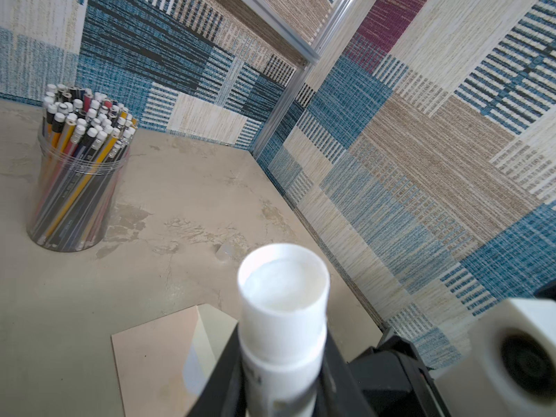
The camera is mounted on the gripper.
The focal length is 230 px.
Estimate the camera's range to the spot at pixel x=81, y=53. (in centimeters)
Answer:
It's roughly 46.3 cm from the lens.
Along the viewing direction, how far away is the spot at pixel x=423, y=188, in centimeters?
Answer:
It's roughly 59.2 cm from the lens.
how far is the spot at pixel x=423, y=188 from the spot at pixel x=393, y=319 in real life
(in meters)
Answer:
approx 0.349 m
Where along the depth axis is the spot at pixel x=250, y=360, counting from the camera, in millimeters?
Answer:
Roughly 61 mm.
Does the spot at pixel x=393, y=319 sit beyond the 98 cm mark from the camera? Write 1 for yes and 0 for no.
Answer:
0
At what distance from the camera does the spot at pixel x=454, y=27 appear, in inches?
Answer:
Close to 21.0 in.
